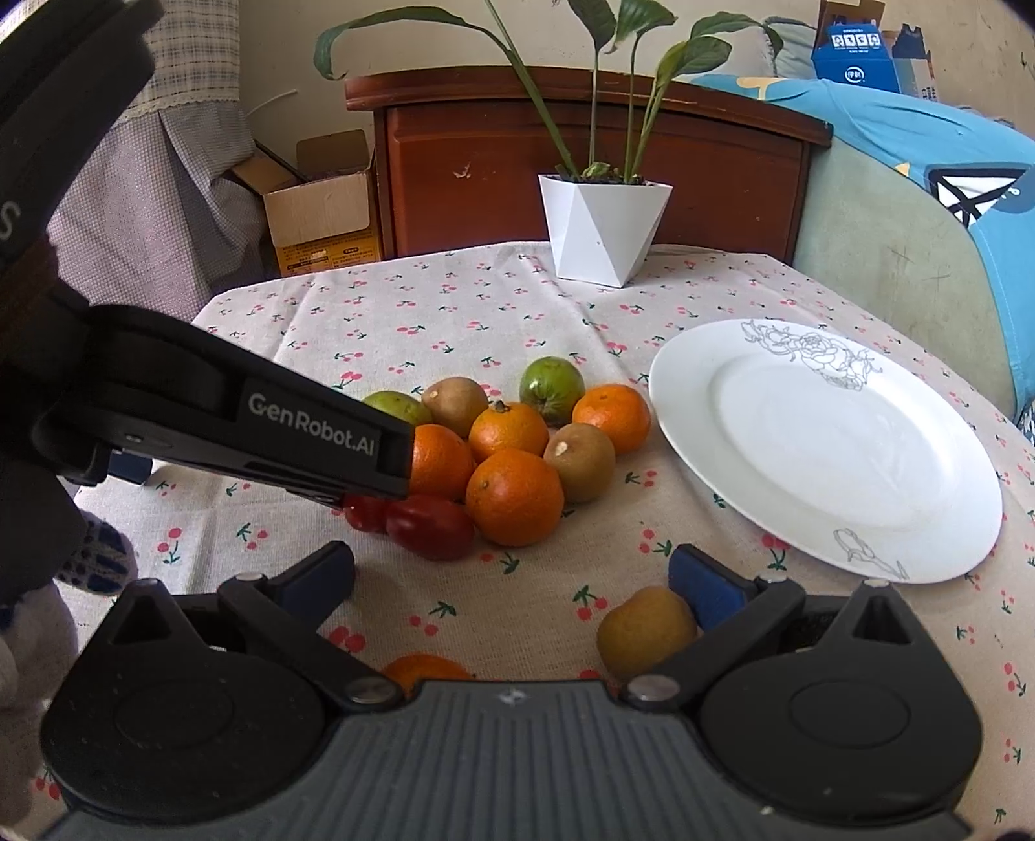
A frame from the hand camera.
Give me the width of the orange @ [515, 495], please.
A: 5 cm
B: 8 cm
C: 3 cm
C: 3 cm
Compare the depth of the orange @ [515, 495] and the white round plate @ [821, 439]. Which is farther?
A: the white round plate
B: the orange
A: the white round plate
